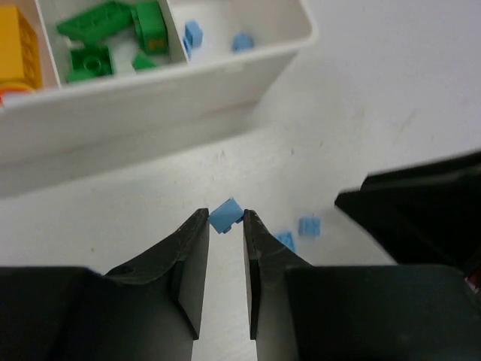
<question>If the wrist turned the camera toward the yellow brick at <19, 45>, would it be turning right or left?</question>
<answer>left</answer>
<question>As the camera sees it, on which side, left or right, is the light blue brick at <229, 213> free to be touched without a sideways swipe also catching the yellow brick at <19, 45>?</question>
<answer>right</answer>
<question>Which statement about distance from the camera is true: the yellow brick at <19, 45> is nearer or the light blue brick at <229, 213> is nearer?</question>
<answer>the light blue brick is nearer</answer>
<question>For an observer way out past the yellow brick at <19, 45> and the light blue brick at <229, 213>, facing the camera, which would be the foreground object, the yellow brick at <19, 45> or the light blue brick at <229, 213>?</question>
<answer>the yellow brick</answer>
